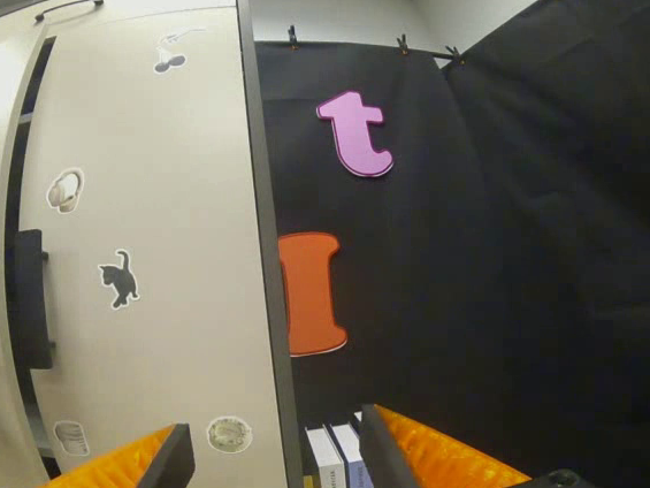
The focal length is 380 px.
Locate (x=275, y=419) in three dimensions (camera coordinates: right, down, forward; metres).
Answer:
(-0.040, 0.182, 0.299)

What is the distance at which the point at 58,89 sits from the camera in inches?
11.90

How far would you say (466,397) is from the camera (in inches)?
32.65

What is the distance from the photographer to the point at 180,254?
30.3 cm

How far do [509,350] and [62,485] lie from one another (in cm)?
103.5

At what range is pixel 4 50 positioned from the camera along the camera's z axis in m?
0.287

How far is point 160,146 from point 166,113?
44 millimetres

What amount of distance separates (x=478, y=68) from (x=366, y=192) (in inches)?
24.30

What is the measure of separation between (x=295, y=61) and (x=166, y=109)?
72.6 cm

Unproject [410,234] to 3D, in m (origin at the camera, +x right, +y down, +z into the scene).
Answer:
(0.202, -0.027, 0.855)

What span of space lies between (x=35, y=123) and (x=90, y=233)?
0.173 metres

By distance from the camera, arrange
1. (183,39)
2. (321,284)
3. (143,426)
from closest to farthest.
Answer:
(143,426), (183,39), (321,284)

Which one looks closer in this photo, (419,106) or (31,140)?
(31,140)

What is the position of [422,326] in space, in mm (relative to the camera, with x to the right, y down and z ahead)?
(236, 215, 831)

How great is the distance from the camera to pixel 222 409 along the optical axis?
0.291 meters

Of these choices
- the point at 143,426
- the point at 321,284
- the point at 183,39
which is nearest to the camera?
the point at 143,426

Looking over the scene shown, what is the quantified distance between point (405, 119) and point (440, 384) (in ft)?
2.524

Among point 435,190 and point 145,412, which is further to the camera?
point 435,190

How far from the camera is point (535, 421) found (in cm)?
78.6

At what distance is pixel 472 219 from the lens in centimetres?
88.7

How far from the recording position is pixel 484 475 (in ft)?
0.272

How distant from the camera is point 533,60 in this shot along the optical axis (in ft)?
2.489
